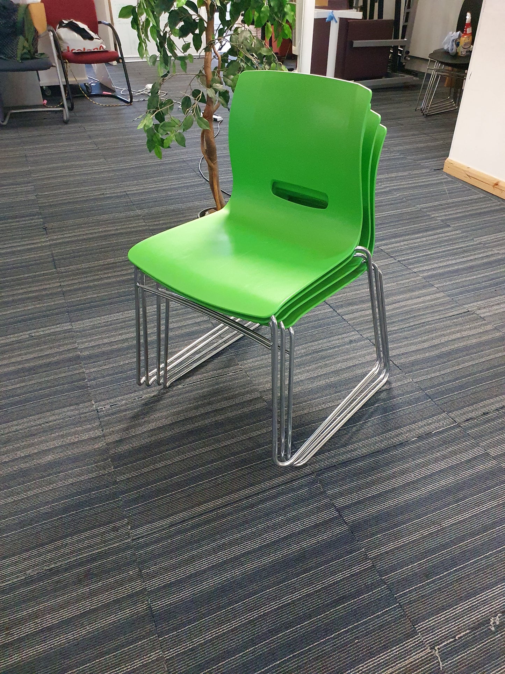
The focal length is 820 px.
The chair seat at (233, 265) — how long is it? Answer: Probably 1.6 ft.
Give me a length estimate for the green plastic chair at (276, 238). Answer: About 2.8 ft, I think.
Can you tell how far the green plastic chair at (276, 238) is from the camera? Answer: 6.3 ft.
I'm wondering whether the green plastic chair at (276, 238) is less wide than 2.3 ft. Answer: Yes.
